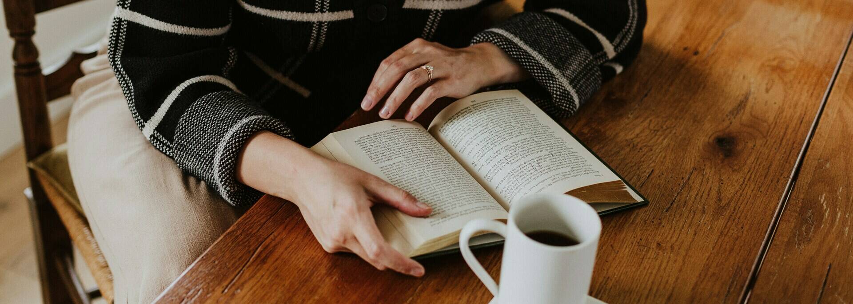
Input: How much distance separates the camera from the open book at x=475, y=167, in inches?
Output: 26.3 in
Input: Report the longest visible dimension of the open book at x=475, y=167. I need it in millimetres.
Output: 260 mm
